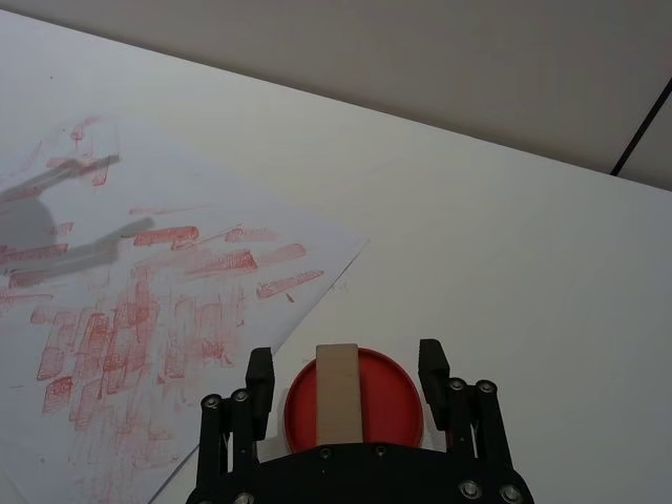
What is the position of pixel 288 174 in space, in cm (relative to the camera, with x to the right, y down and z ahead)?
(-3.5, -5.9, 31.6)

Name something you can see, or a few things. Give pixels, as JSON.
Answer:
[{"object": "stamp", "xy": [337, 393]}]

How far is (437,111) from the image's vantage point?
1.167ft

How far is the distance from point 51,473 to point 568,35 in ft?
1.242

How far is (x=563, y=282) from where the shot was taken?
0.249 m

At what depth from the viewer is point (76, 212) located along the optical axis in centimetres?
29.2

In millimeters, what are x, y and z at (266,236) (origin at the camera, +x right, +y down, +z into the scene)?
(-46, -10, 277)

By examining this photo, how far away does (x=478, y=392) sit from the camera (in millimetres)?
147

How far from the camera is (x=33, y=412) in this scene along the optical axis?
20.6 centimetres

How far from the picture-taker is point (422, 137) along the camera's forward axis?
1.114 feet

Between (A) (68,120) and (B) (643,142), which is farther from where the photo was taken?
(A) (68,120)

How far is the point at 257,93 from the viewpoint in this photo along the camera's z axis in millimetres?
386

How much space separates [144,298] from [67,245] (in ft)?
0.250

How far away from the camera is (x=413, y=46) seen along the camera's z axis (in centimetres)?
32.8

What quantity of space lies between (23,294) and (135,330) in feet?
0.262

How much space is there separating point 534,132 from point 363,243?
0.172 m

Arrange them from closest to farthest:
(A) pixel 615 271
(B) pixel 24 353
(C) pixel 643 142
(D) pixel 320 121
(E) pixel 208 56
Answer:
1. (B) pixel 24 353
2. (A) pixel 615 271
3. (C) pixel 643 142
4. (D) pixel 320 121
5. (E) pixel 208 56

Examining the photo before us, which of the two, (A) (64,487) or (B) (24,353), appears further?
(B) (24,353)
